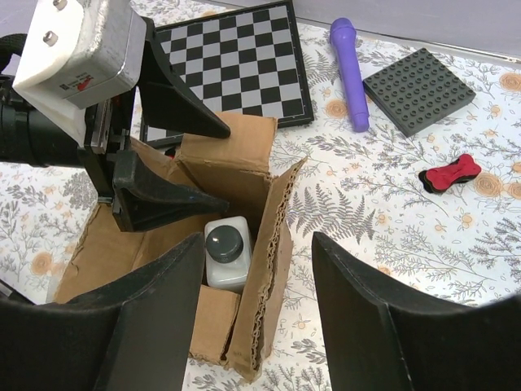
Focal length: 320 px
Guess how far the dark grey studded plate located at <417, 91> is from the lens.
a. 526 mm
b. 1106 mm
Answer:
a
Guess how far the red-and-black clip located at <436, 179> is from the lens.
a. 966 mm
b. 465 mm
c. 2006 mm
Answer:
b
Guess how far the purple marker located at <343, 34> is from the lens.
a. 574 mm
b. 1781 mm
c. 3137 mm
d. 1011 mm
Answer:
a
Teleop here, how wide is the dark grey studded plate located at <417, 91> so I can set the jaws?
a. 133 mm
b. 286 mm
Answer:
a
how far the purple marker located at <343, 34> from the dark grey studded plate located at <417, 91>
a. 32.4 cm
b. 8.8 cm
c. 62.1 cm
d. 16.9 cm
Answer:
d
